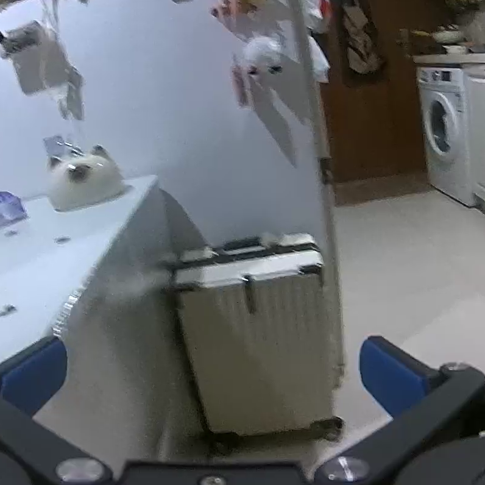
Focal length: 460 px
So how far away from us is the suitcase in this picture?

103.6 cm

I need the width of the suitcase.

33.6 cm

